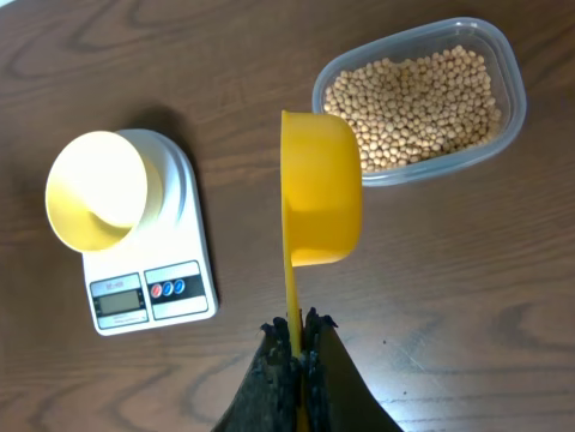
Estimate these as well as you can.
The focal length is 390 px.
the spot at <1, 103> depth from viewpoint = 0.535 meters.
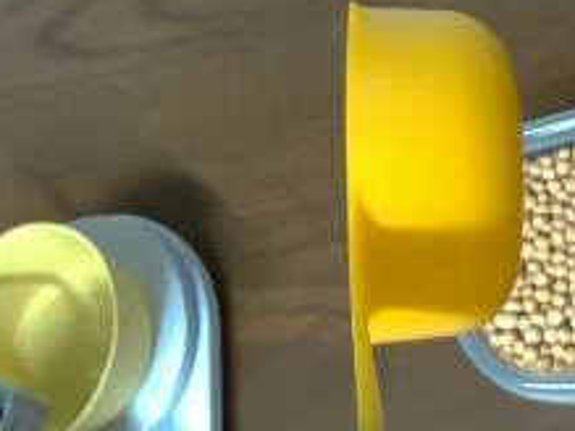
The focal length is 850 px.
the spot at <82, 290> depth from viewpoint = 0.482 meters.
